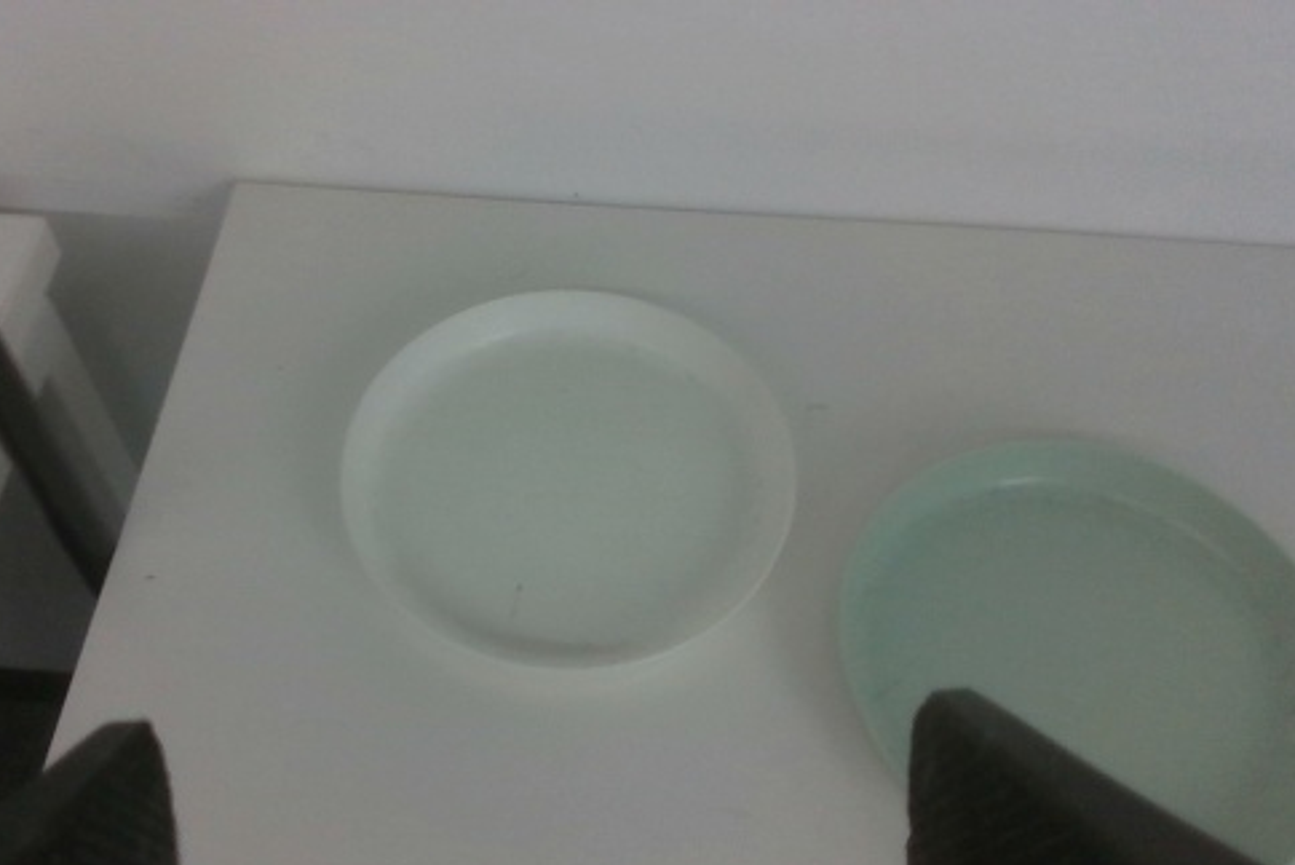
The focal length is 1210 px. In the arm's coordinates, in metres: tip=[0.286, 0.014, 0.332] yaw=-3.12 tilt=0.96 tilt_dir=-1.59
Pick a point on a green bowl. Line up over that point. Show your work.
Green bowl: at (1106, 638)
Going straight down, the gripper lands: below the image
Offset right in the image ≈ 0.244 m
Offset up in the image ≈ 0.175 m
Image right, in the arm's axes = (cos(yaw), sin(yaw)) = (cos(-3.12), sin(-3.12)) = (-1.000, -0.022)
Image up, in the arm's axes = (-sin(yaw), cos(yaw)) = (0.022, -1.000)
Move = offset right · image right + offset up · image up = 0.244 · (-1.000, -0.022) + 0.175 · (0.022, -1.000) = (-0.240, -0.180) m
Target = tip + move = (0.286, 0.014) + (-0.240, -0.180) = (0.046, -0.166) m
Distance to move = √((-0.240)² + (-0.180)²) = 0.300 m
Lined up to begin with (within 0.02 m)? 0.300 ≥ 0.02, so no
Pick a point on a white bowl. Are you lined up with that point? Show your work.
White bowl: at (568, 480)
Going straight down, the gripper lands: below the image
Offset right in the image ≈ 0.034 m
Offset up in the image ≈ 0.255 m
Image right, in the arm's axes = (cos(yaw), sin(yaw)) = (cos(-3.12), sin(-3.12)) = (-1.000, -0.022)
Image up, in the arm's axes = (-sin(yaw), cos(yaw)) = (0.022, -1.000)
Move = offset right · image right + offset up · image up = 0.034 · (-1.000, -0.022) + 0.255 · (0.022, -1.000) = (-0.028, -0.256) m
Target = tip + move = (0.286, 0.014) + (-0.028, -0.256) = (0.258, -0.242) m
Distance to move = √((-0.028)² + (-0.256)²) = 0.258 m
Lined up (within 0.02 m)? 0.258 ≥ 0.02, so no
